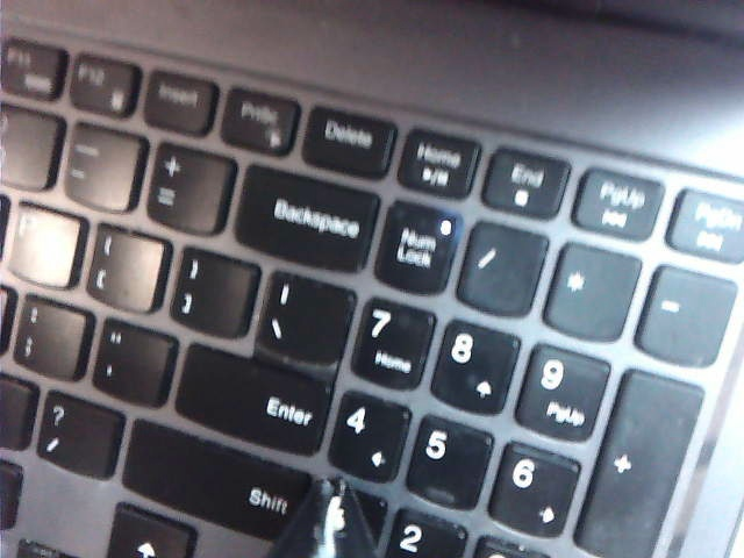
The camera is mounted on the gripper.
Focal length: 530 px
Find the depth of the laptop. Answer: Approximately 3.8 inches
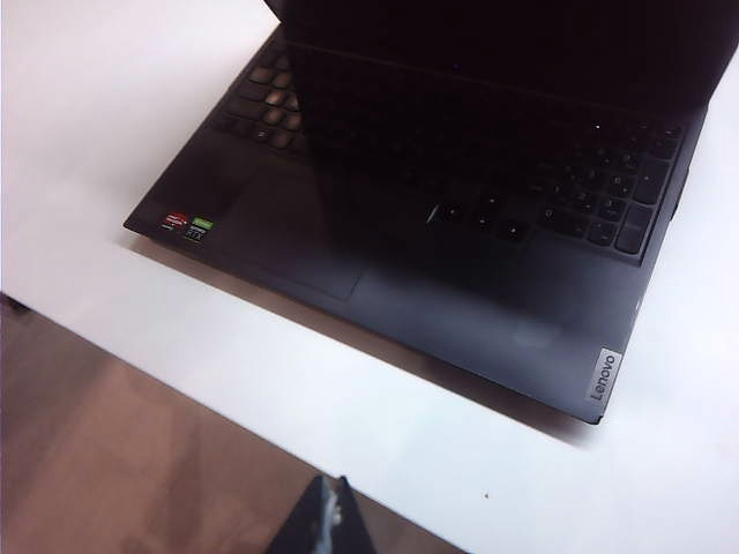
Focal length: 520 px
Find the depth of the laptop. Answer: Approximately 14.4 inches
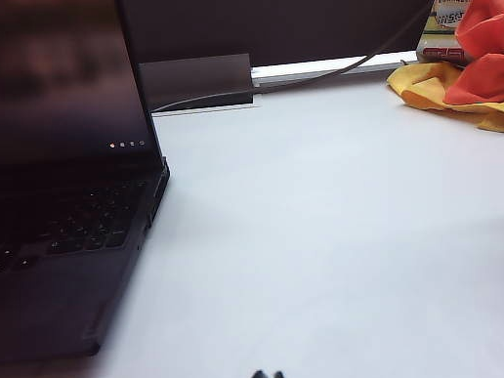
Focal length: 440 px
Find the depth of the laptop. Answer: Approximately 18.0 inches
